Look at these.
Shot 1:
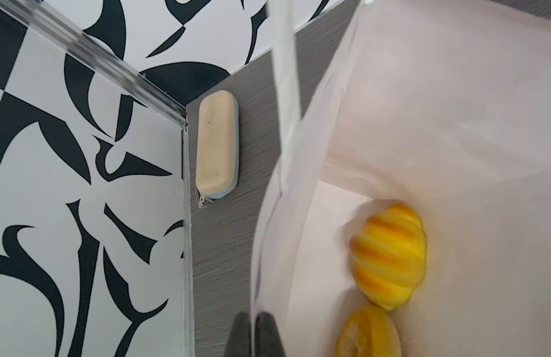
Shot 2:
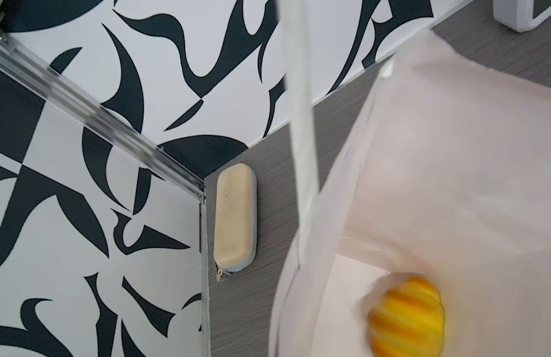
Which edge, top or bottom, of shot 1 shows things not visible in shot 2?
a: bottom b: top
a
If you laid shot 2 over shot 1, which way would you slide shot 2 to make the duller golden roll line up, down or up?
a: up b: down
a
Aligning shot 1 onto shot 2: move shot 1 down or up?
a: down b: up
a
